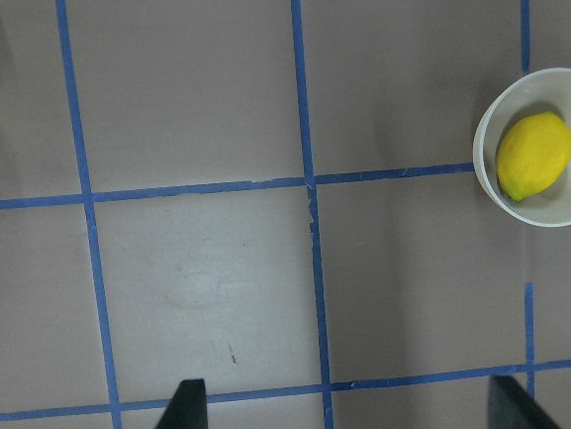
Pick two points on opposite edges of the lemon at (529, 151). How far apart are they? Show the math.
Physical size ≈ 6.7 cm
Edges: (508, 130), (556, 179)
Size in the image = √((556 − 508)² + (179 − 130)²) = 69 px
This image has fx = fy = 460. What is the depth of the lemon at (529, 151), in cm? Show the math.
Distance from the camera = focal length × physical size ÷ size in the image = 460 × 6.7 ÷ 69 = 44.7 cm
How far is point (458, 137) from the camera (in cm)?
50.0
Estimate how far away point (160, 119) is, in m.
0.48
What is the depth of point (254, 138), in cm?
48.9
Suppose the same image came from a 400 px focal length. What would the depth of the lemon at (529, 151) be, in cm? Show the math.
Distance from the camera = focal length × physical size ÷ size in the image = 400 × 6.7 ÷ 69 = 38.8 cm
